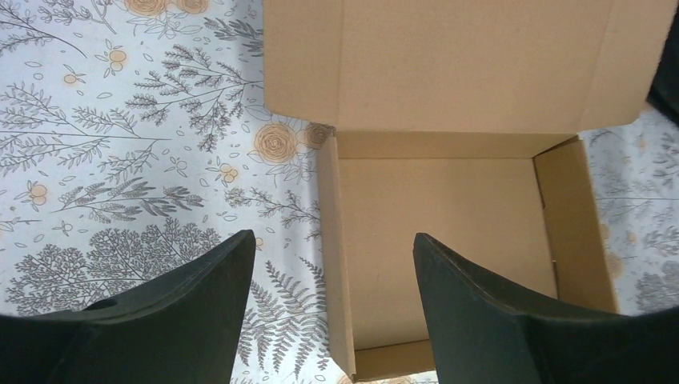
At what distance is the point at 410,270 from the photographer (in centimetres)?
33.2

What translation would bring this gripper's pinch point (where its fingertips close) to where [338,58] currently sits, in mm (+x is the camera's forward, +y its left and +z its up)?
(105, 0, 120)

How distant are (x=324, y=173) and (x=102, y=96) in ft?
0.66

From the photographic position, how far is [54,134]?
278 millimetres

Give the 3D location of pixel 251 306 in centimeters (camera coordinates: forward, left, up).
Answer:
(29.2, 7.6, -9.4)

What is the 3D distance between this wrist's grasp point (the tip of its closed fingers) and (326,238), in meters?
0.15

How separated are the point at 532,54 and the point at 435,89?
0.315 feet

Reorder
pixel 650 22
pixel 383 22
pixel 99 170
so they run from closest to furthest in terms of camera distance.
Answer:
1. pixel 383 22
2. pixel 99 170
3. pixel 650 22

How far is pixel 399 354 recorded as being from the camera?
290 millimetres

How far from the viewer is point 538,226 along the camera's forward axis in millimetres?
380

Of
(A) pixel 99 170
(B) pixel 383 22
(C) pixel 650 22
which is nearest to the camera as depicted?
(B) pixel 383 22

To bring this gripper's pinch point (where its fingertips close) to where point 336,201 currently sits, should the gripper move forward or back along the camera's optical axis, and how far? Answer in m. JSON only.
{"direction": "forward", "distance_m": 0.116}

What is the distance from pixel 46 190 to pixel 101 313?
0.918 feet

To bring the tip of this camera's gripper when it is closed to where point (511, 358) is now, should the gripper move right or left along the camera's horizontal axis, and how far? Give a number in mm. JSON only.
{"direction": "right", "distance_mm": 36}

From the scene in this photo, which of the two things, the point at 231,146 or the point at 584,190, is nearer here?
the point at 231,146

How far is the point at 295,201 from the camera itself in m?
0.32

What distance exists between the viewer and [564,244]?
0.36m

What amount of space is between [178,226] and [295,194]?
0.336ft

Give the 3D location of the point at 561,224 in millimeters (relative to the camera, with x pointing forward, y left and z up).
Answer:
(364, -235, -31)

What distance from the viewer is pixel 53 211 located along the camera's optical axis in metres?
0.27

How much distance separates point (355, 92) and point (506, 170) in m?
0.21

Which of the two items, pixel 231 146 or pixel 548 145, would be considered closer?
pixel 231 146

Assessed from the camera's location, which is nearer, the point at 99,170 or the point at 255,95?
the point at 99,170

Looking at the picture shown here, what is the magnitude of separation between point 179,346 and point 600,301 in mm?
382

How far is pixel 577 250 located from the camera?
1.135 feet

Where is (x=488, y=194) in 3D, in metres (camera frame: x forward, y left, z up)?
(0.371, -0.159, 0.002)

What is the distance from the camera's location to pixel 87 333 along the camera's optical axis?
5.1cm
